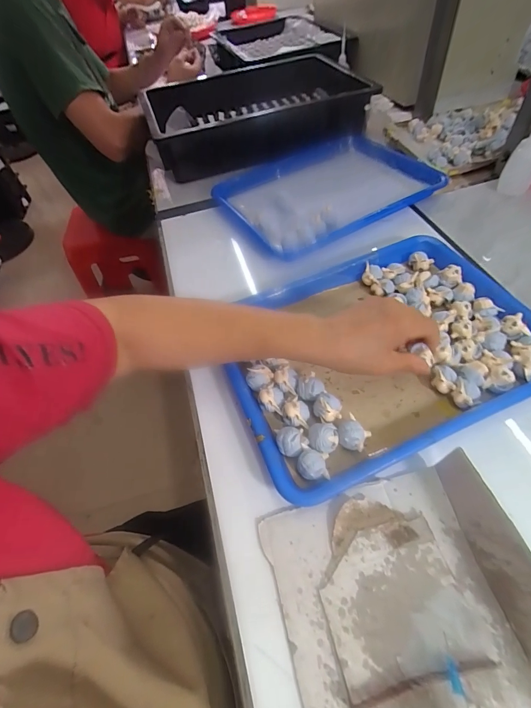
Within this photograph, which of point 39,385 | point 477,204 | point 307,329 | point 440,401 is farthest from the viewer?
point 477,204

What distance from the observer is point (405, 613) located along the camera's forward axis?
0.817 ft

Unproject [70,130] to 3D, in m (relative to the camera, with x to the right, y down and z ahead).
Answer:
(-0.434, -0.495, 0.756)

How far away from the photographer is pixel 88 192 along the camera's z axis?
0.946 m

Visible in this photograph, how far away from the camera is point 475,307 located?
0.397m

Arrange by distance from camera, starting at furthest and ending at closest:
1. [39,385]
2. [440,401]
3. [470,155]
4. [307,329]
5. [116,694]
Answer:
[470,155]
[440,401]
[307,329]
[39,385]
[116,694]

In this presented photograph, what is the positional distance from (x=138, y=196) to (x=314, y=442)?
842 mm

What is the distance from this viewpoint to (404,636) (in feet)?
0.790

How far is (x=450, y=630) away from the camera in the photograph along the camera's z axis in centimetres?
24.1

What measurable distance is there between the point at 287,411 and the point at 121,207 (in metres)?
0.883

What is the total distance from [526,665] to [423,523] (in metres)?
0.097

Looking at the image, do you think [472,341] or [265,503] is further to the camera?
[472,341]

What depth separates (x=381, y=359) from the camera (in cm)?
30.8

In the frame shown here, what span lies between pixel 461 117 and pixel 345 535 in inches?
30.49

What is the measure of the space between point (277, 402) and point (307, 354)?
0.215ft

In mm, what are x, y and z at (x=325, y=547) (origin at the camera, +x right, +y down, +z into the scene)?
(49, 159, 279)

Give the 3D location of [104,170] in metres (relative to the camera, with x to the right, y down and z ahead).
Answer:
(-0.392, -0.448, 0.832)

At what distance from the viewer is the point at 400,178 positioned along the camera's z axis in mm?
606

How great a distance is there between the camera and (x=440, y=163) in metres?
0.642

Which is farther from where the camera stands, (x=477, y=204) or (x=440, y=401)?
(x=477, y=204)

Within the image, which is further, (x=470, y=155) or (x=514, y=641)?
(x=470, y=155)

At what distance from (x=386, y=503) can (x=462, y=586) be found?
0.242 ft

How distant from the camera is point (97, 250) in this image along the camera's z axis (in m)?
1.229
